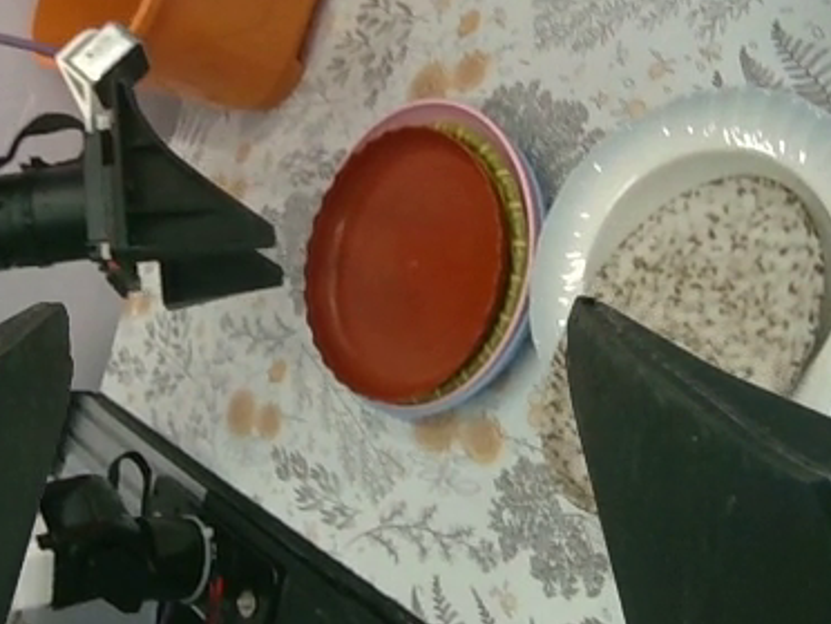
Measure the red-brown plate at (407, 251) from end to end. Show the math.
Physical span ≈ 17.4 cm
Opposite edges: (407, 128), (407, 401)
Span in pixels = 401 - 128 = 273 px
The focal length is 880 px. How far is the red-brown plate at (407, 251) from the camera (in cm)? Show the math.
Distance from the camera = focal length * physical span / span in pixels = 880 * 17.4 / 273 = 56.1 cm
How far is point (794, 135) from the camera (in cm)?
38.3
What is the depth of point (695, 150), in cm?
42.3
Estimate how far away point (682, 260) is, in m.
0.42
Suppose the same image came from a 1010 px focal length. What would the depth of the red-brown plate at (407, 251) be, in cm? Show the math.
Distance from the camera = focal length * physical span / span in pixels = 1010 * 17.4 / 273 = 64.4 cm
